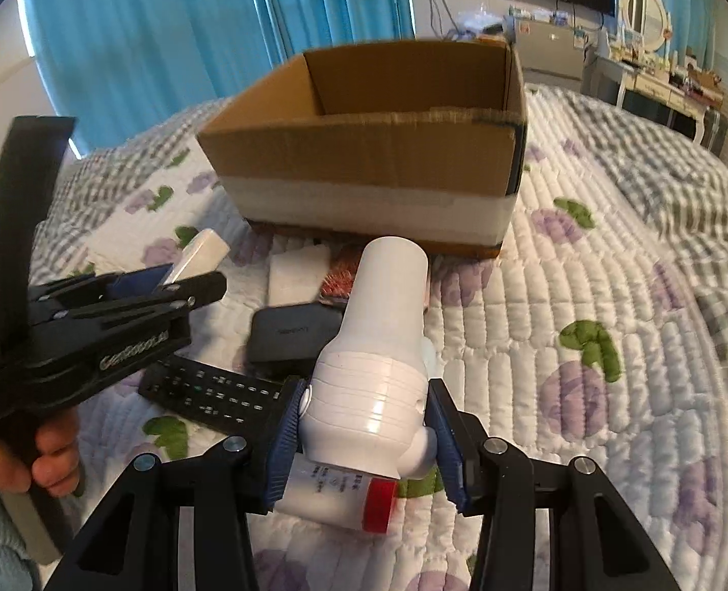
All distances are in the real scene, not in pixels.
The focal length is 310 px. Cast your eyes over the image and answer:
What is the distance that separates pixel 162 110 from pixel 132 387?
1.336 m

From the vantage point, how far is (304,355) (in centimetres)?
18.9

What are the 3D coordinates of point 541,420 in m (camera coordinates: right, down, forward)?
(0.101, 0.071, 0.149)

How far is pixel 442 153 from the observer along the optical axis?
0.476ft

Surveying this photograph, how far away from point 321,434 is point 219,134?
0.191m

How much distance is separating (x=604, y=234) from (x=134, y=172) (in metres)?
0.558

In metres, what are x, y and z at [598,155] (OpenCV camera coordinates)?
(0.276, -0.168, 0.268)

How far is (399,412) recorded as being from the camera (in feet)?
0.297

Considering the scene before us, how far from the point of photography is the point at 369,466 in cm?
8.4

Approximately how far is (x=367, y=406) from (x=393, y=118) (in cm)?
13.1

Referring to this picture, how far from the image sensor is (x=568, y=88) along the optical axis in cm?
115.4

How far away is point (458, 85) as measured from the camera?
0.841 ft

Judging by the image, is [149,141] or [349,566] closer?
[349,566]

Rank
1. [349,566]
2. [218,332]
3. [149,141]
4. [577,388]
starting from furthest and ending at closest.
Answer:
[149,141]
[218,332]
[577,388]
[349,566]

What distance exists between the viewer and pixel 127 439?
0.160m

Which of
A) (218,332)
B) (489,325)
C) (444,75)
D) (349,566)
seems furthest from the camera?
(444,75)

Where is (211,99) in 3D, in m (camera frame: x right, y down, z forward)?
(-0.747, -0.969, 1.189)

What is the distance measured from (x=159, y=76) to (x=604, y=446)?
159.7cm

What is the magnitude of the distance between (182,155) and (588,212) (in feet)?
1.619

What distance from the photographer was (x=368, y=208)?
0.195 metres

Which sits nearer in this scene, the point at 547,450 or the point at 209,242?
the point at 547,450

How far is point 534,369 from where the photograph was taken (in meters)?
0.164

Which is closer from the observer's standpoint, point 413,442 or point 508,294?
point 413,442
